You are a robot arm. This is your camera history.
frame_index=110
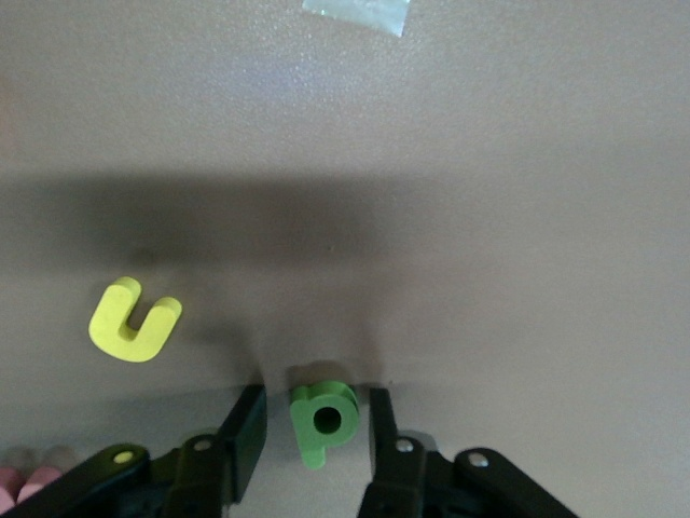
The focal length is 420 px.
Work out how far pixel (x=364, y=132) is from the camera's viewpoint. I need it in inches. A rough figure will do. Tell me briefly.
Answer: About 5 inches from the camera.
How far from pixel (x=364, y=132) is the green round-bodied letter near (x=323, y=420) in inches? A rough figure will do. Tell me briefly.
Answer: About 4 inches, straight-line.
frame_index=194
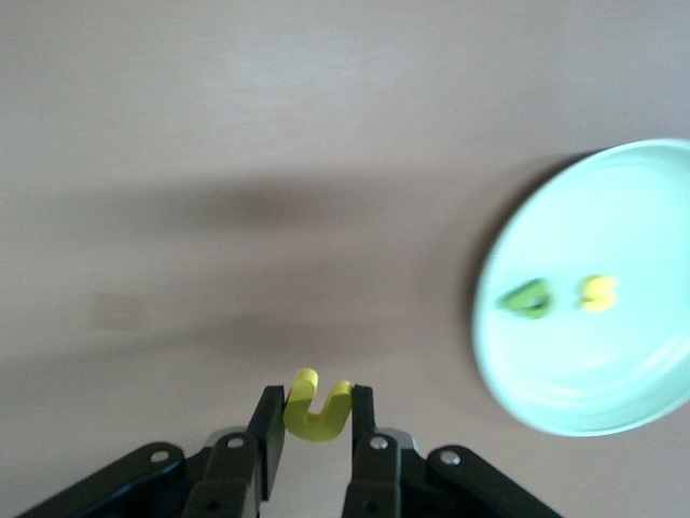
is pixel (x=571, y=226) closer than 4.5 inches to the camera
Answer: No.
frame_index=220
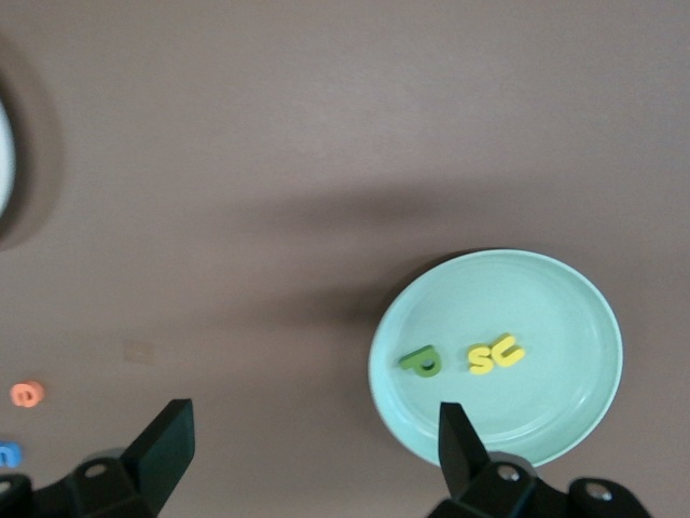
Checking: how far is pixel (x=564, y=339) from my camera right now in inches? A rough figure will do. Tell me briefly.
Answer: I'd say 14 inches.
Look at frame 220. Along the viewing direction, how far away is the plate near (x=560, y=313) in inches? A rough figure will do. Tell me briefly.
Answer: Depth: 13 inches.
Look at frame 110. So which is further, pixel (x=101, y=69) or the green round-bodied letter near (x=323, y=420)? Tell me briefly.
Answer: It's the green round-bodied letter near (x=323, y=420).
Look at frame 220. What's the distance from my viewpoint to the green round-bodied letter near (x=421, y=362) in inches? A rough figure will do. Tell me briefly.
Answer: Around 14 inches.
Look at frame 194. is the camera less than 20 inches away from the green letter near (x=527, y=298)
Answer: Yes.
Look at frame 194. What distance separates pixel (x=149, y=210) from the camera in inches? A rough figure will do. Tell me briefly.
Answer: I'd say 9 inches.
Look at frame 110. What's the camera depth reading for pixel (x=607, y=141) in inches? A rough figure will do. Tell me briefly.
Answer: Looks like 6 inches.
